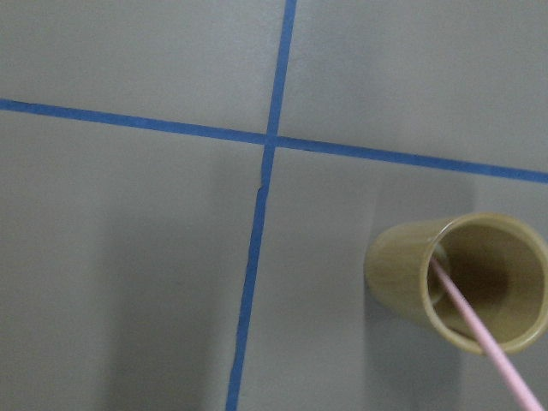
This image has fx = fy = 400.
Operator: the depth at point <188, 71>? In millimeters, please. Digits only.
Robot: 365
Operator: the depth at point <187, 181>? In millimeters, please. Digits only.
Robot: 357
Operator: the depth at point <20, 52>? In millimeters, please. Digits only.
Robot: 364
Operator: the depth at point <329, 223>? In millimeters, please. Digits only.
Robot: 356
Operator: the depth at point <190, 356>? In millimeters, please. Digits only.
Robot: 346
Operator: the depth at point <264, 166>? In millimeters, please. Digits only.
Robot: 359
